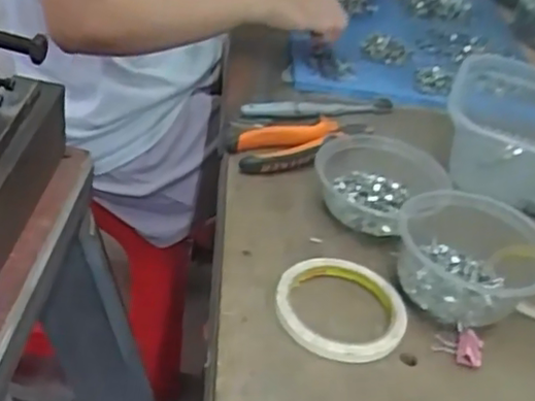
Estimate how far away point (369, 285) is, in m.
0.509
